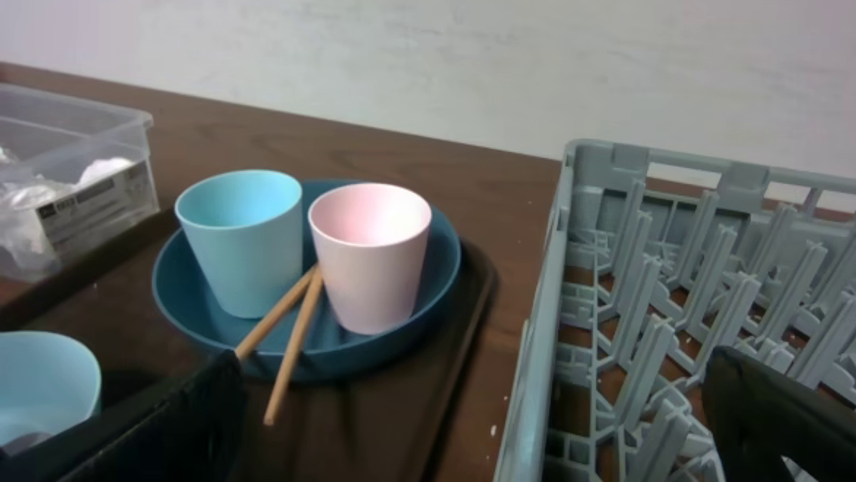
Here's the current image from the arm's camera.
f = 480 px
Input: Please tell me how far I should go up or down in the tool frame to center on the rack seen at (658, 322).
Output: 2.6 in down
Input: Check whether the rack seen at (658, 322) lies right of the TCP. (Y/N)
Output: Y
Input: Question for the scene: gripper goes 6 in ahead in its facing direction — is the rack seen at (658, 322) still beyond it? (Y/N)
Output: N
